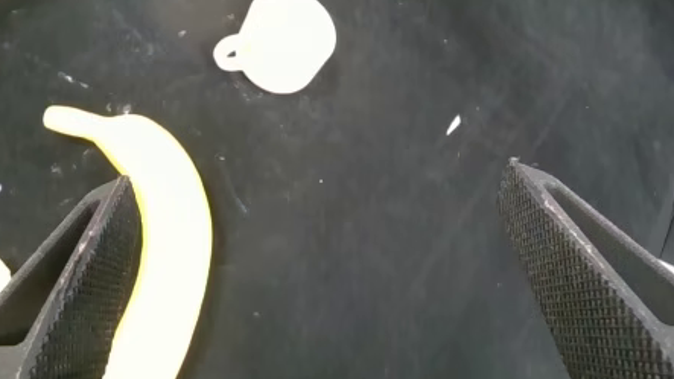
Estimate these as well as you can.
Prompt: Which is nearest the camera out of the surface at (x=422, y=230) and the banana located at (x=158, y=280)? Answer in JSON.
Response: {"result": "banana located at (x=158, y=280)"}

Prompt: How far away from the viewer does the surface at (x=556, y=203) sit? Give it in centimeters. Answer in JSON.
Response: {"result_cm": 11.0}

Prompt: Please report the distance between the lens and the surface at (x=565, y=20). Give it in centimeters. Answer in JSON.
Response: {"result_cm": 48.4}

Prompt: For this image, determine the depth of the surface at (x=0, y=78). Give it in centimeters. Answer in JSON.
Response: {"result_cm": 24.4}

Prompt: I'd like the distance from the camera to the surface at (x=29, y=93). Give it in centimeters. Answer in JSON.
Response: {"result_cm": 24.9}

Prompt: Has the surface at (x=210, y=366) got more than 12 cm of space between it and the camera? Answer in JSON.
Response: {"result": true}

